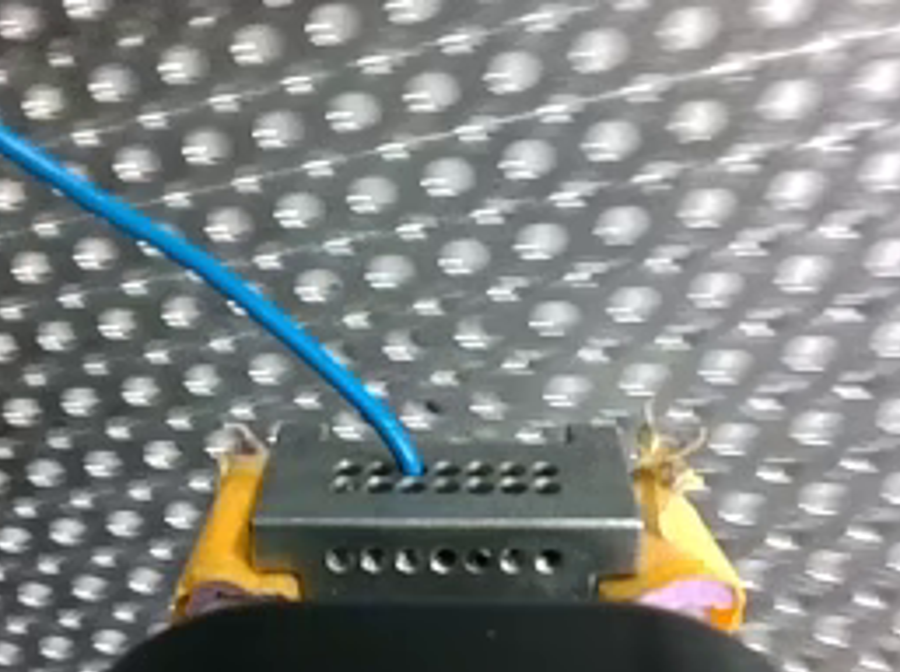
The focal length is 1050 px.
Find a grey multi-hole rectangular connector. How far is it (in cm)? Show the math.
Position in the image: (509, 526)
Edges: (257, 514), (635, 514)
Size in pixels = 635 - 257 = 378 px
Real size ≈ 4.3 cm
Depth = focal length × real size / size in pixels = 1050 × 4.3 / 378 = 11.9 cm
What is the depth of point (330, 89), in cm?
25.6
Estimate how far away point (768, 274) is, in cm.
25.3
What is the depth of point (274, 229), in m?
0.27
